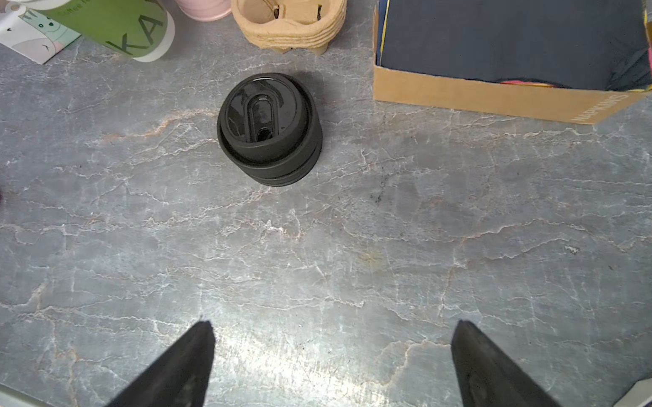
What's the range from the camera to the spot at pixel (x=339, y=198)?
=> The range from the camera to the spot at pixel (x=339, y=198) is 10.8 in.
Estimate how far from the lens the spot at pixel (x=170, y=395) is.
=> The distance from the camera to the spot at pixel (x=170, y=395) comes out to 3.1 in.
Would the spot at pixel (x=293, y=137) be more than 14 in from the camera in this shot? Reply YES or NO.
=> NO
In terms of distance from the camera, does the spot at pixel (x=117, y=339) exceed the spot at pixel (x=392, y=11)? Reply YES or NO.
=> YES
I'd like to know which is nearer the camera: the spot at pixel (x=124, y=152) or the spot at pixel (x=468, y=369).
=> From the camera's viewpoint, the closer of the spot at pixel (x=124, y=152) and the spot at pixel (x=468, y=369) is the spot at pixel (x=468, y=369).
